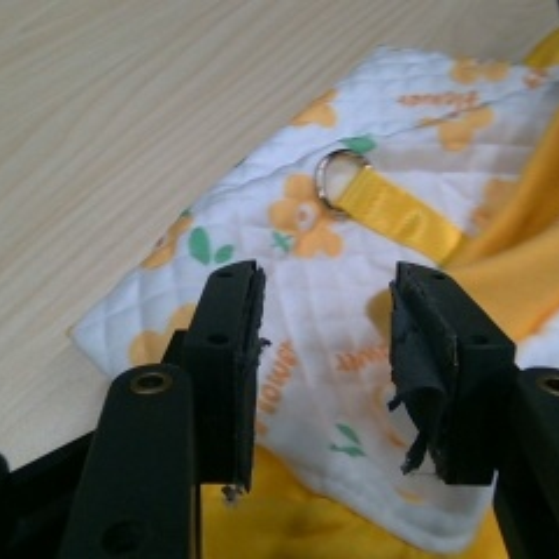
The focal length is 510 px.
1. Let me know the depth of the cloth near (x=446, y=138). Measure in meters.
0.182
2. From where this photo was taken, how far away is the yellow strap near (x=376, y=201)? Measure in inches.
6.9
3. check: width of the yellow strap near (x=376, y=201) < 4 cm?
yes
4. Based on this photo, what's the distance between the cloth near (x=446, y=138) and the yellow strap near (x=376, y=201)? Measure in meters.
0.036
